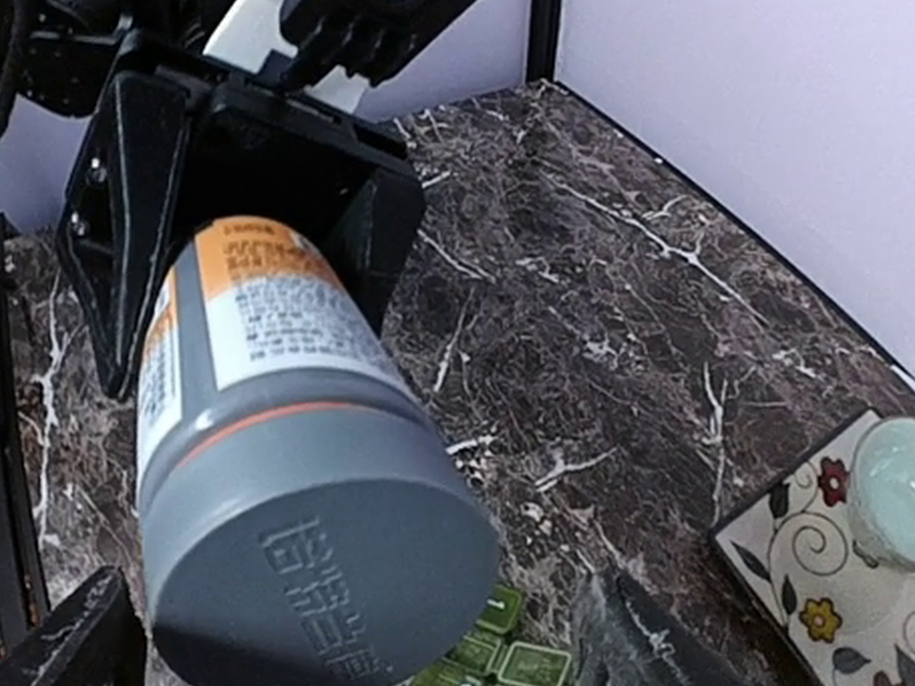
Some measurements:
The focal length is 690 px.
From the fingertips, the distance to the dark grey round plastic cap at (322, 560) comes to 0.020 m.
